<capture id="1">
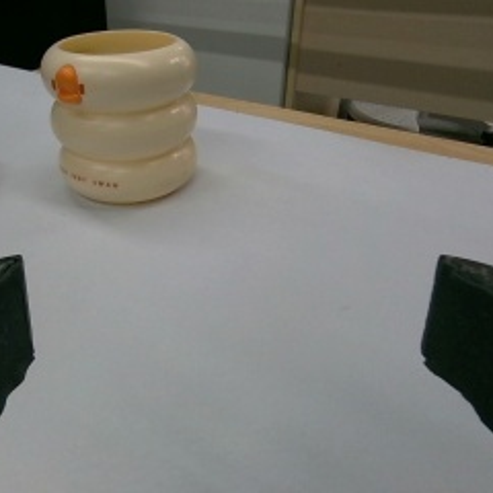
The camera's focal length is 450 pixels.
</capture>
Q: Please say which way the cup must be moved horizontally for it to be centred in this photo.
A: Right
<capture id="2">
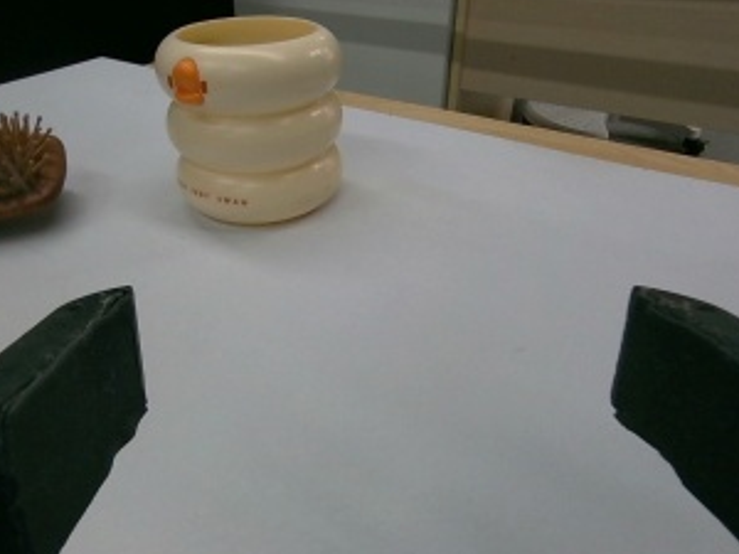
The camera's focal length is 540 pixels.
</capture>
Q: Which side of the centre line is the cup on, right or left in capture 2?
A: Left
